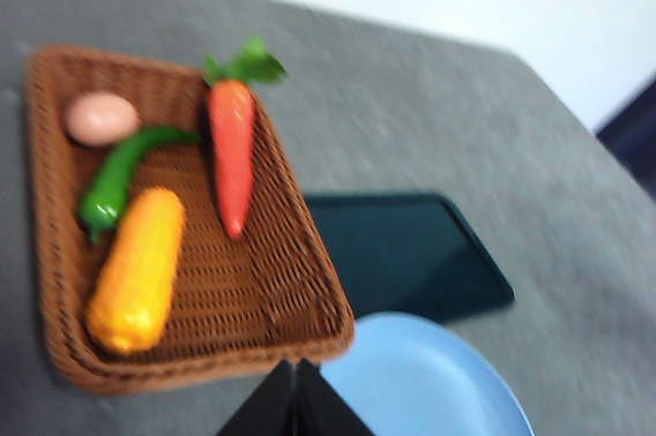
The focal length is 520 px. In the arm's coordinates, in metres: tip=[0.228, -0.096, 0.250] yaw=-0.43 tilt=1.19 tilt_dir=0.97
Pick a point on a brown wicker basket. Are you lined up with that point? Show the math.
Brown wicker basket: at (298, 305)
Spot straight below the gripper: below the image
Gap right in the image ≈ 0.077 m
Gap up in the image ≈ 0.185 m
Image right, in the arm's axes = (cos(yaw), sin(yaw)) = (cos(-0.43), sin(-0.43)) = (0.909, -0.417)
Image up, in the arm's axes = (-sin(yaw), cos(yaw)) = (0.417, 0.909)
Move = gap right × image right + gap up × image up = 0.077 × (0.909, -0.417) + 0.185 × (0.417, 0.909) = (0.147, 0.136) m
Goal = tip + move = (0.228, -0.096) + (0.147, 0.136) = (0.375, 0.040) m
Distance to move = √(0.147² + 0.136²) = 0.200 m
Lined up (within 0.02 m)? 0.200 ≥ 0.02, so no
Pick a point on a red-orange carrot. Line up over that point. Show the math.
Red-orange carrot: at (232, 155)
Spot straight below the gripper: below the image
Gap right in the image ≈ 0.006 m
Gap up in the image ≈ 0.306 m
Image right, in the arm's axes = (cos(yaw), sin(yaw)) = (cos(-0.43), sin(-0.43)) = (0.909, -0.417)
Image up, in the arm's axes = (-sin(yaw), cos(yaw)) = (0.417, 0.909)
Move = gap right × image right + gap up × image up = 0.006 × (0.909, -0.417) + 0.306 × (0.417, 0.909) = (0.133, 0.276) m
Goal = tip + move = (0.228, -0.096) + (0.133, 0.276) = (0.361, 0.180) m
Distance to move = √(0.133² + 0.276²) = 0.306 m
Lined up before the move (within 0.02 m)? 0.306 ≥ 0.02, so no
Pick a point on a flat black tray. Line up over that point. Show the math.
Flat black tray: at (402, 252)
Spot straight below the gripper: below the image
Gap right in the image ≈ 0.205 m
Gap up in the image ≈ 0.316 m
Image right, in the arm's axes = (cos(yaw), sin(yaw)) = (cos(-0.43), sin(-0.43)) = (0.909, -0.417)
Image up, in the arm's axes = (-sin(yaw), cos(yaw)) = (0.417, 0.909)
Move = gap right × image right + gap up × image up = 0.205 × (0.909, -0.417) + 0.316 × (0.417, 0.909) = (0.318, 0.202) m
Goal = tip + move = (0.228, -0.096) + (0.318, 0.202) = (0.546, 0.106) m
Distance to move = √(0.318² + 0.202²) = 0.377 m
Lined up before the move (within 0.02 m)? 0.377 ≥ 0.02, so no
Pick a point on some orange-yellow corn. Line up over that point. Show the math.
Orange-yellow corn: at (138, 269)
Spot straight below the gripper: below the image
Gap right in the image ≈ -0.042 m
Gap up in the image ≈ 0.160 m
Image right, in the arm's axes = (cos(yaw), sin(yaw)) = (cos(-0.43), sin(-0.43)) = (0.909, -0.417)
Image up, in the arm's axes = (-sin(yaw), cos(yaw)) = (0.417, 0.909)
Move = gap right × image right + gap up × image up = -0.042 × (0.909, -0.417) + 0.160 × (0.417, 0.909) = (0.029, 0.163) m
Goal = tip + move = (0.228, -0.096) + (0.029, 0.163) = (0.257, 0.067) m
Distance to move = √(0.029² + 0.163²) = 0.166 m
Lined up before the move (within 0.02 m)? 0.166 ≥ 0.02, so no
